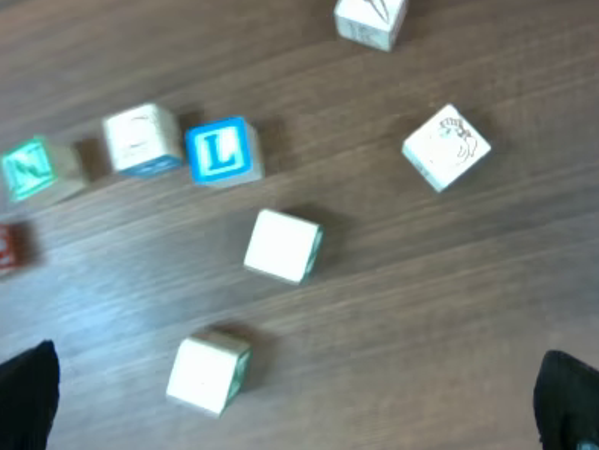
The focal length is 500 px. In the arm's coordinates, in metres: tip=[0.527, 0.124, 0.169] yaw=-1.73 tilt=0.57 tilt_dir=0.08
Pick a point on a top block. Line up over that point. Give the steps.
Top block: at (371, 8)
Spot straight below the gripper: (345, 297)
Gap right in the picture ≈ 0.015 m
Gap up in the picture ≈ 0.150 m
Picture right, in the arm's axes = (cos(yaw), sin(yaw)) = (cos(-1.73), sin(-1.73)) = (-0.159, -0.987)
Picture up, in the arm's axes = (-sin(yaw), cos(yaw)) = (0.987, -0.159)
Move = gap right × picture right + gap up × picture up = 0.015 × (-0.159, -0.987) + 0.150 × (0.987, -0.159) = (0.146, -0.039) m
Goal = tip + move = (0.527, 0.124) + (0.146, -0.039) = (0.673, 0.085) m
Length of the move = √(0.146² + (-0.039)²) = 0.151 m
Lined up already (within 0.02 m)? 0.151 ≥ 0.02, so no
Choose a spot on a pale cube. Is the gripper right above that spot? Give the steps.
Pale cube: at (445, 147)
Spot straight below the gripper: (345, 297)
Gap right in the picture ≈ 0.051 m
Gap up in the picture ≈ 0.076 m
Picture right, in the arm's axes = (cos(yaw), sin(yaw)) = (cos(-1.73), sin(-1.73)) = (-0.159, -0.987)
Picture up, in the arm's axes = (-sin(yaw), cos(yaw)) = (0.987, -0.159)
Move = gap right × picture right + gap up × picture up = 0.051 × (-0.159, -0.987) + 0.076 × (0.987, -0.159) = (0.067, -0.062) m
Goal = tip + move = (0.527, 0.124) + (0.067, -0.062) = (0.594, 0.062) m
Length of the move = √(0.067² + (-0.062)²) = 0.091 m
Lined up (within 0.02 m)? 0.091 ≥ 0.02, so no
